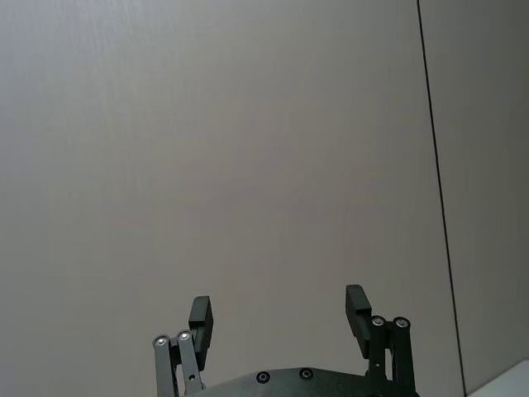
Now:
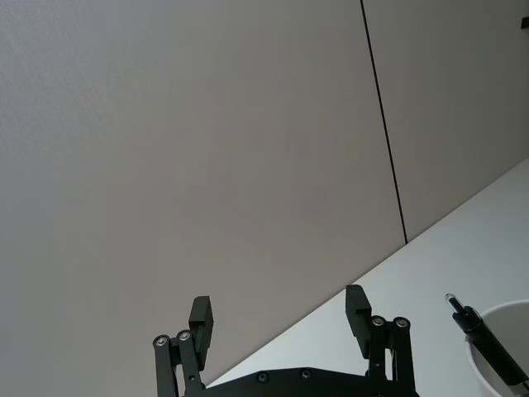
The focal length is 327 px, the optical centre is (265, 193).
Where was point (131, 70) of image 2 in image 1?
[233, 223]
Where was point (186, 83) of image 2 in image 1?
[274, 234]
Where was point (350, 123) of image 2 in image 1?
[408, 273]
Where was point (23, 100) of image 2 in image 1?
[148, 245]
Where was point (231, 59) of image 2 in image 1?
[314, 215]
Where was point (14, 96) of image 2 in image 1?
[143, 241]
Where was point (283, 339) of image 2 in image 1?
out of view
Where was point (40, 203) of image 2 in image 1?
[139, 332]
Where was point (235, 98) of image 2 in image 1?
[311, 248]
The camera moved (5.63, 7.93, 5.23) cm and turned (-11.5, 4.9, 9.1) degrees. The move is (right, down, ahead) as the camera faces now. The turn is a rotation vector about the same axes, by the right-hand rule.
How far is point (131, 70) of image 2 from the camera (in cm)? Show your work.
Same point in image 1: (233, 223)
Lens distortion: small
With the camera's turn undone = (233, 223) rotated by (11.5, -4.9, -9.1) degrees = (204, 164)
Shift in y = 164 - 70 = 94 px
Pixels from centre = 164 - 193 = -29 px
Depth = (focal length · move down - pixels from centre · move ahead) / shift = (327 · 7.93 - (-29) · 5.23) / 94 = (2593.11 - (-151.67)) / 94 = 2744.78 / 94 = 29.2 cm
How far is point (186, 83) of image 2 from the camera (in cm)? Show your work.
Same point in image 1: (274, 234)
Lens distortion: small
With the camera's turn undone = (274, 234) rotated by (11.5, -4.9, -9.1) degrees = (247, 169)
Shift in y = 169 - 83 = 86 px
Pixels from centre = 169 - 193 = -24 px
Depth = (focal length · move down - pixels from centre · move ahead) / shift = (327 · 7.93 - (-24) · 5.23) / 86 = (2593.11 - (-125.52)) / 86 = 2718.63 / 86 = 31.6 cm
